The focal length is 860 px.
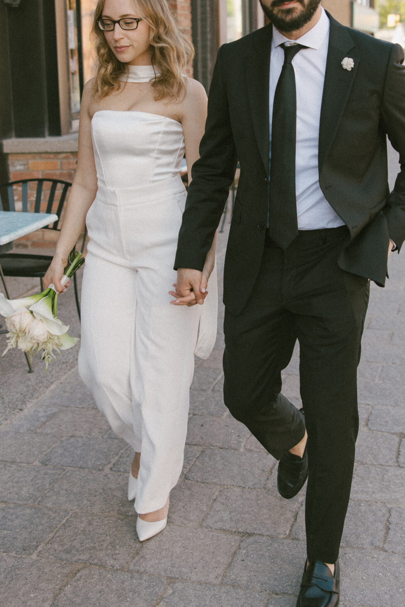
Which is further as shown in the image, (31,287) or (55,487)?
(31,287)

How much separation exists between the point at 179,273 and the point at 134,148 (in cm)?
53

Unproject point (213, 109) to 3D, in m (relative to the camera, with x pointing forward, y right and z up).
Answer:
(2.91, 0.04, 0.67)

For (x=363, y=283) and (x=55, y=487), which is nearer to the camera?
(x=363, y=283)

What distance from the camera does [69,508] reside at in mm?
3571

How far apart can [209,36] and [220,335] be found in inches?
287

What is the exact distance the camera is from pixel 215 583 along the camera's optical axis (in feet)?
9.97

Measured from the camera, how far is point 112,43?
313 centimetres

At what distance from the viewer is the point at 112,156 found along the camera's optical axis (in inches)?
125

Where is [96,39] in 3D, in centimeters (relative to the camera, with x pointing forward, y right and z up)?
(326, -41, 101)

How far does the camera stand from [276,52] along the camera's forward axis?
2.74 metres

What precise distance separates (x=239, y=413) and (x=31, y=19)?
18.1ft

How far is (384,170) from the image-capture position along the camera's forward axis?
2.75 meters

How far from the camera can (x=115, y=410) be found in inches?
131

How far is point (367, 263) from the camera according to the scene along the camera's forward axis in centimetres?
266

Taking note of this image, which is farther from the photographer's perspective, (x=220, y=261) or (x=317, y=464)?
(x=220, y=261)

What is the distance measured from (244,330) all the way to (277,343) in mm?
129

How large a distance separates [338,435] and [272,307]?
18.0 inches

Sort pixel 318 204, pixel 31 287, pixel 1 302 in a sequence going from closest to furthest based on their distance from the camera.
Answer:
pixel 318 204, pixel 1 302, pixel 31 287

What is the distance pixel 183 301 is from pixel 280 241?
468mm

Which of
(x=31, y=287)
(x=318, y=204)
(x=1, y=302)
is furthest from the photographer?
(x=31, y=287)

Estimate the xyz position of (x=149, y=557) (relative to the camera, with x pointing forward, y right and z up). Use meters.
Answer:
(3.21, -0.19, -0.91)

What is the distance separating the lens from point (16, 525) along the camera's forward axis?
3.46 m
